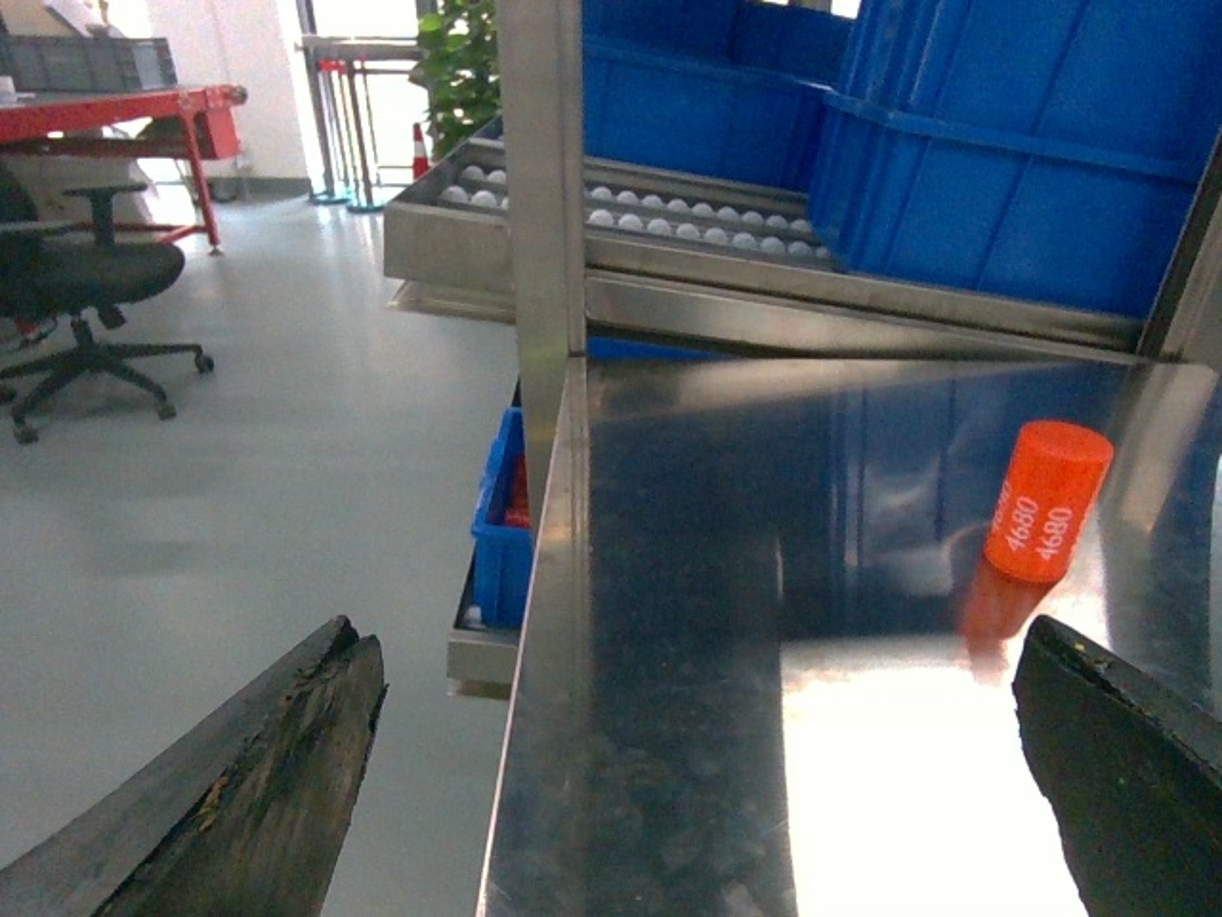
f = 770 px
[request] What's the depth of the big orange rounded capacitor in this frame? No need to be exact.
[reply] 410mm.
[request] Measure longest side of the big orange rounded capacitor. No need to be exact.
[reply] 92mm.
